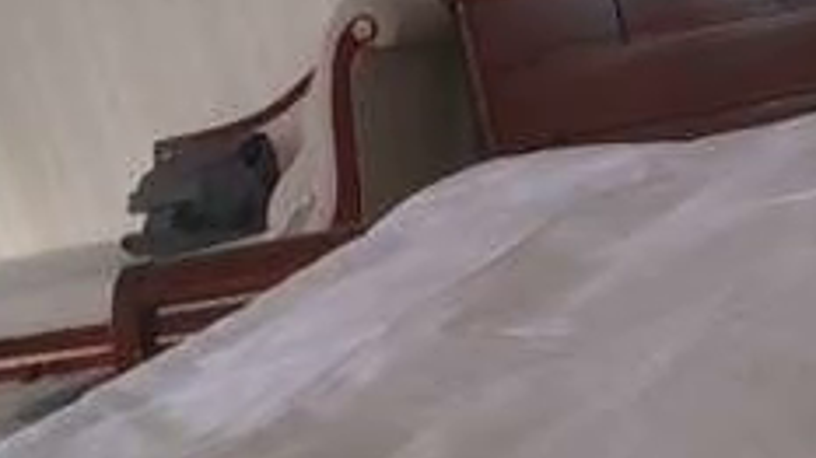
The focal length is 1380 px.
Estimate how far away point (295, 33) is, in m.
3.77
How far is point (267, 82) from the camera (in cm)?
384.7
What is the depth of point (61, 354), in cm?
347.2
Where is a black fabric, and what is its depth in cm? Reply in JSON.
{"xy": [197, 201], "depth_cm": 340.1}
